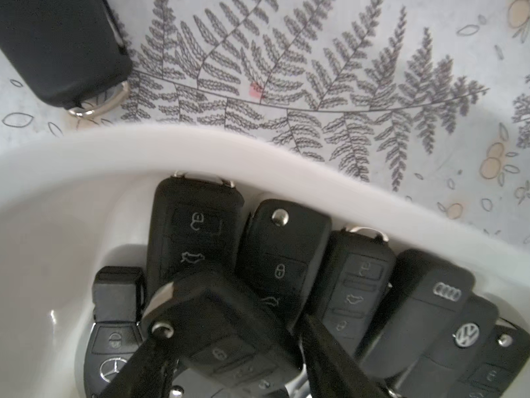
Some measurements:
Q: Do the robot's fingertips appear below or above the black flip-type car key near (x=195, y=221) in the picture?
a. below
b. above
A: a
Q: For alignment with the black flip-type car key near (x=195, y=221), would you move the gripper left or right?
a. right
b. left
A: b
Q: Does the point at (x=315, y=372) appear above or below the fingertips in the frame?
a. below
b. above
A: a
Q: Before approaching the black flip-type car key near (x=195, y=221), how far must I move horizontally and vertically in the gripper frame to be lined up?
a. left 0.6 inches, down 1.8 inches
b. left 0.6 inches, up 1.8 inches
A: b
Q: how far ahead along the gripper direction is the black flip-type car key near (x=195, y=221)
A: 0.2 inches.
